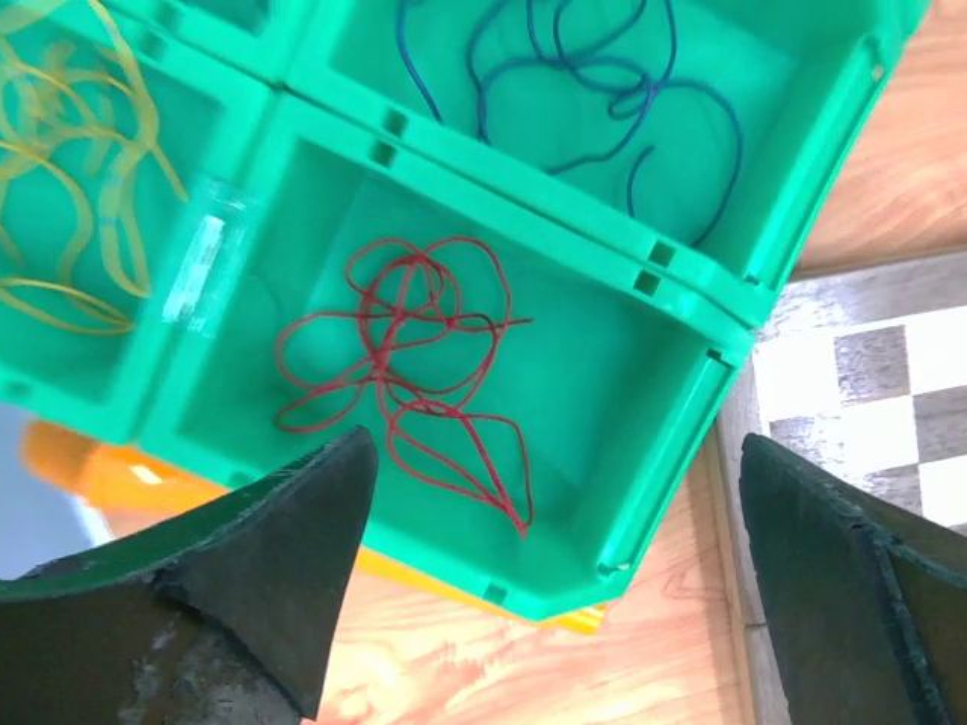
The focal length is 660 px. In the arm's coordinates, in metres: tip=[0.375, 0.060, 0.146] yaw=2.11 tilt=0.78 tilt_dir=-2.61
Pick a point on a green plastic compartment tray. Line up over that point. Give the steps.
Green plastic compartment tray: at (612, 373)
Going straight down, the gripper lands at: (551, 375)
Gap right in the picture ≈ 0.026 m
Gap up in the picture ≈ 0.001 m
Picture right, in the arm's axes = (cos(yaw), sin(yaw)) = (cos(2.11), sin(2.11)) = (-0.513, 0.858)
Picture up, in the arm's axes = (-sin(yaw), cos(yaw)) = (-0.858, -0.513)
Move = gap right × picture right + gap up × picture up = 0.026 × (-0.513, 0.858) + 0.001 × (-0.858, -0.513) = (-0.014, 0.022) m
Goal = tip + move = (0.375, 0.060) + (-0.014, 0.022) = (0.361, 0.082) m
Length of the move = √((-0.014)² + 0.022²) = 0.026 m
Lined up to begin with (within 0.02 m)? 0.026 ≥ 0.02, so no
